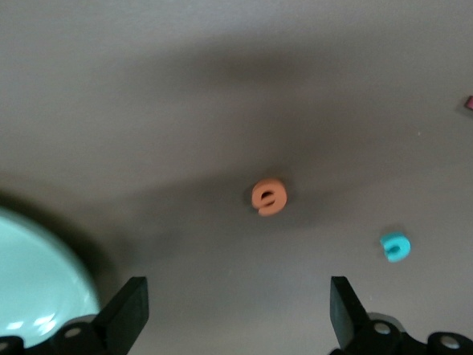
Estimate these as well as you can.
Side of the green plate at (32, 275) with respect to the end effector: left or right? Left
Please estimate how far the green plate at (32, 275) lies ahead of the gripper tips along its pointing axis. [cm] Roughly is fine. 7 cm
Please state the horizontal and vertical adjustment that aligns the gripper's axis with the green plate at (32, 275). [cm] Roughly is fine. Left 16 cm, down 3 cm
